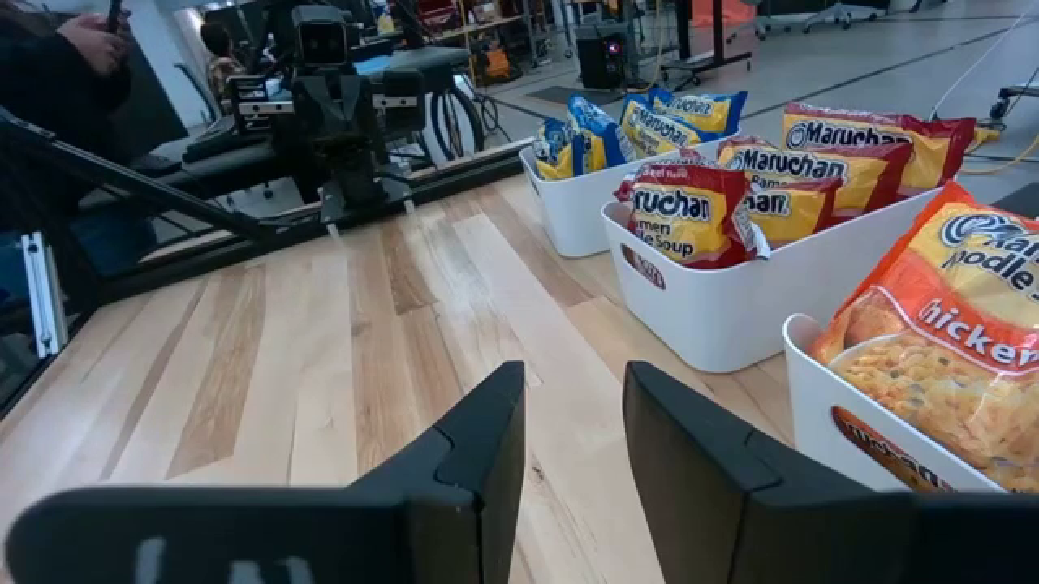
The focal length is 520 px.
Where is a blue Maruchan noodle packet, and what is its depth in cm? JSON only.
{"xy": [708, 112], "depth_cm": 49.6}
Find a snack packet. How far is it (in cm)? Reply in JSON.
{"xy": [817, 127], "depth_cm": 36.4}
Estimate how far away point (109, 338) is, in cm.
57.6
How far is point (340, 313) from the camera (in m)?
0.51
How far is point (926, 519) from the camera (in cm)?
3.5
